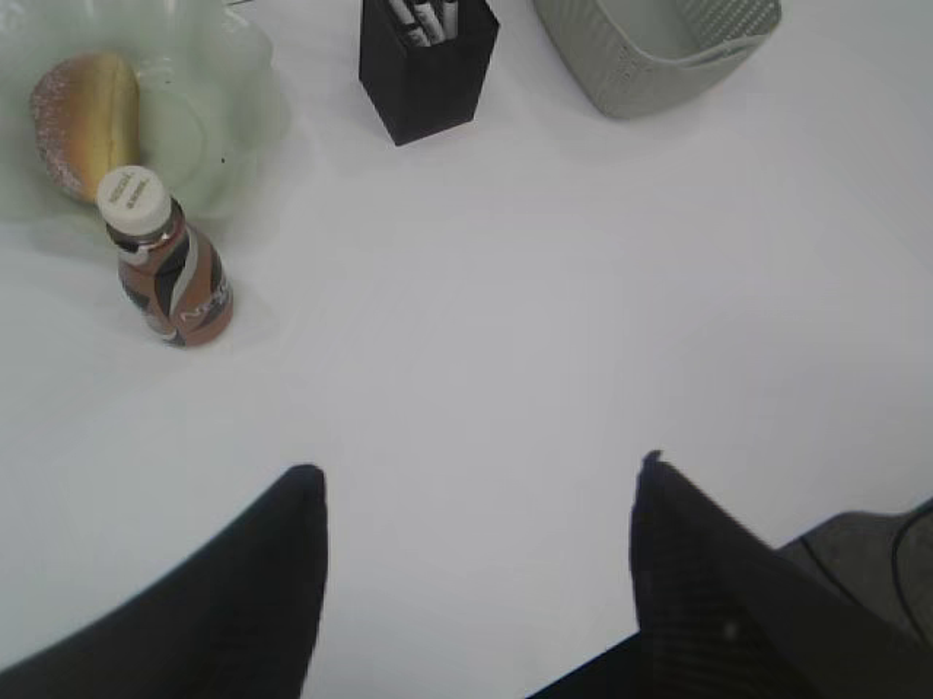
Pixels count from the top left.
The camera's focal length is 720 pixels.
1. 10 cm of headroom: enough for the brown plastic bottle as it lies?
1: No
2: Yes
1
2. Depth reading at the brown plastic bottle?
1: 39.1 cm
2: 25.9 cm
1
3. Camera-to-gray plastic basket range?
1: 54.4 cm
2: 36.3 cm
1
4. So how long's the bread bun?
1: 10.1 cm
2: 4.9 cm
1
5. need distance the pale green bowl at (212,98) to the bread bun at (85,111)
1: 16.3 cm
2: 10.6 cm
2
